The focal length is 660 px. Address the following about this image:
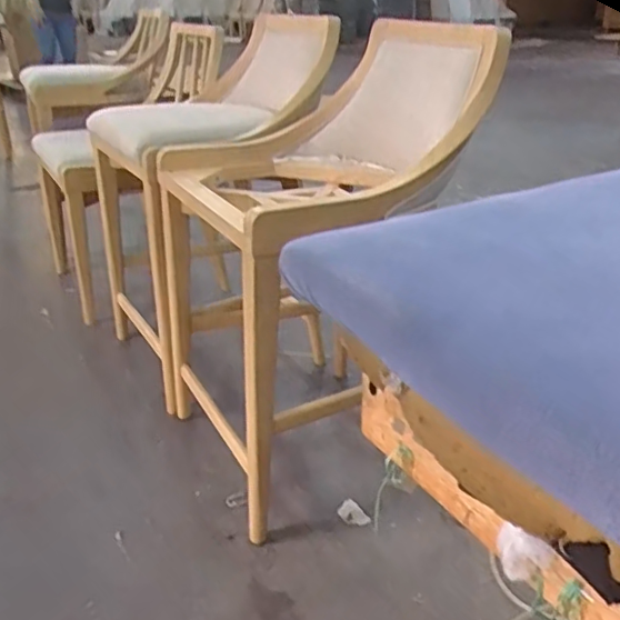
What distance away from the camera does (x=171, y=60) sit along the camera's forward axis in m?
2.10

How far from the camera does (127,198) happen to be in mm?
1572

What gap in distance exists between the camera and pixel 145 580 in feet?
3.58

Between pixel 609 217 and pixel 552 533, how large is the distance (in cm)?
20.4

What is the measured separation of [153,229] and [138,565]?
0.59m

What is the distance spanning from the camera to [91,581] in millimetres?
1124

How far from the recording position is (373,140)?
4.287ft

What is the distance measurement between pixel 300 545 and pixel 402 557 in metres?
0.18

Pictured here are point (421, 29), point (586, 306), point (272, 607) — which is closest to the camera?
point (586, 306)

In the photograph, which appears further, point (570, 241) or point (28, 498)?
point (28, 498)

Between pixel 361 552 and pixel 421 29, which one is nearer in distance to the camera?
pixel 361 552

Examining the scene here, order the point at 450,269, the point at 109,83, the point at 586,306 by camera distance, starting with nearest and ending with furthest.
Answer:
the point at 586,306 → the point at 450,269 → the point at 109,83

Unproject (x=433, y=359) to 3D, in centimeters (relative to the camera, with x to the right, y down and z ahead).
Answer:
(5.4, 2.2, 28.7)

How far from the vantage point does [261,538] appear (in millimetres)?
1161

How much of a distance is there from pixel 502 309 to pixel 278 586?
924 mm

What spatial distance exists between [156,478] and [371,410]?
40.68 inches

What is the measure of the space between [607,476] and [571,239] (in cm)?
17.6

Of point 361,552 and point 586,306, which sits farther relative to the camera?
point 361,552

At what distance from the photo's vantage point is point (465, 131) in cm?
104.7

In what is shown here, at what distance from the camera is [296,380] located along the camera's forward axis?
1.73 m

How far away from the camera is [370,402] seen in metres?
0.40

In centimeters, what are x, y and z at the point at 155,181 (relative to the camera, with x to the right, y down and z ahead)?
(-28.6, -23.7, 120.9)

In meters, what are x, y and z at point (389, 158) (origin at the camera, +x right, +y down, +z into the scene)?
(0.159, -0.304, 1.314)
